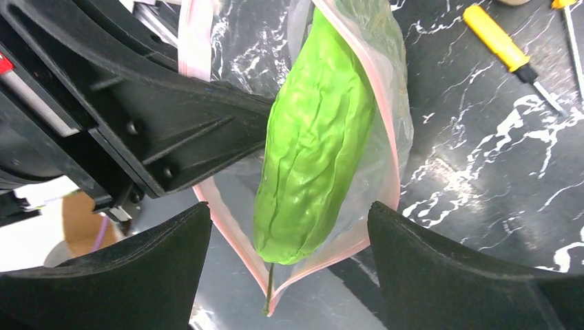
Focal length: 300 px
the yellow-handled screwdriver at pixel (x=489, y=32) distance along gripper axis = 0.218 m.
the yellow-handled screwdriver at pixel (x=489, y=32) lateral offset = 0.208 m right.
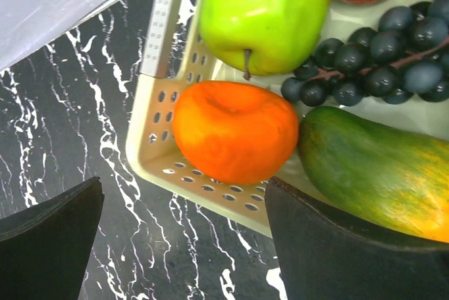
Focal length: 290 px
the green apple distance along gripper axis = 0.065 m.
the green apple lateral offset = 0.043 m right.
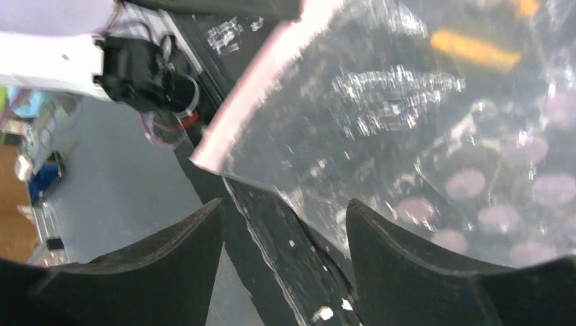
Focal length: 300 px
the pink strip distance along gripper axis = 0.086 m.
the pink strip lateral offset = 0.006 m right.
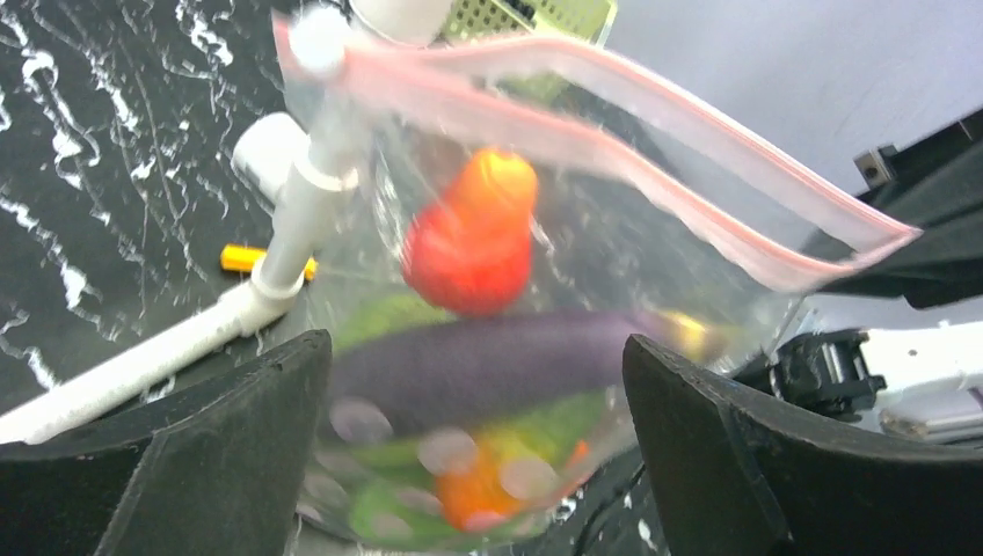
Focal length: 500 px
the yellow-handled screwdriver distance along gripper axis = 0.166 m.
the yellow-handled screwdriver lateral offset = 0.174 m left.
